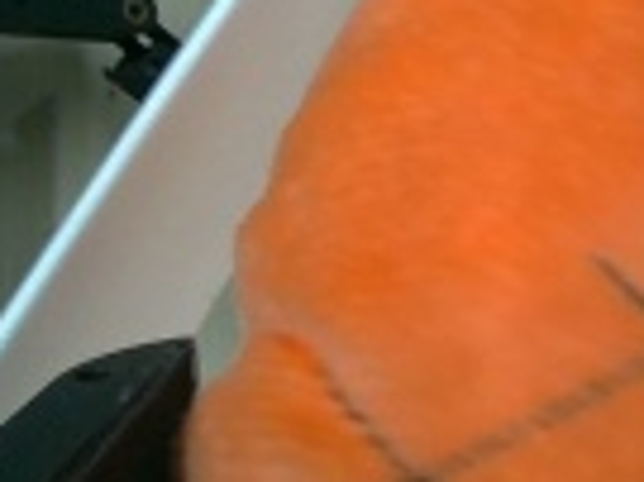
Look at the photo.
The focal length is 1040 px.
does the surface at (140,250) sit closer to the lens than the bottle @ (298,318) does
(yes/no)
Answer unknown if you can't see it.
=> unknown
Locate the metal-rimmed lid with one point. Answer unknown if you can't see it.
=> unknown
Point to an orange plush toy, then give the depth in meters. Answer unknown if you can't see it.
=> (636,441), 0.061 m
